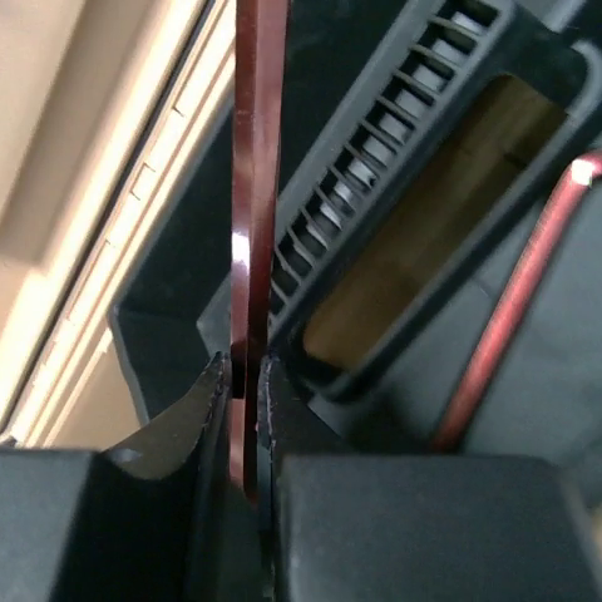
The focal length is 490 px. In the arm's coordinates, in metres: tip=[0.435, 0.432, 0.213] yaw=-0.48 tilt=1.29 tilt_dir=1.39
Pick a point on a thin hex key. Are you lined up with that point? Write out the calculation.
Thin hex key: at (252, 238)
Spot straight below the gripper: (338, 377)
Error right in the picture ≈ 0.031 m (measured in the arm's xy plane; from this camera angle, the point appears left of the landing spot)
Error up in the picture ≈ 0.022 m
Picture right, in the arm's axes = (cos(yaw), sin(yaw)) = (cos(-0.48), sin(-0.48)) = (0.887, -0.462)
Picture up, in the arm's axes = (-sin(yaw), cos(yaw)) = (0.462, 0.887)
Move = error right * picture right + error up * picture up = 0.031 * (0.887, -0.462) + 0.022 * (0.462, 0.887) = (0.038, 0.005) m
Target = tip + move = (0.435, 0.432) + (0.038, 0.005) = (0.473, 0.437) m
Distance to move = sqrt(0.038^2 + 0.005^2) = 0.038 m
Lined up (within 0.02 m)? 0.038 >= 0.02, so no
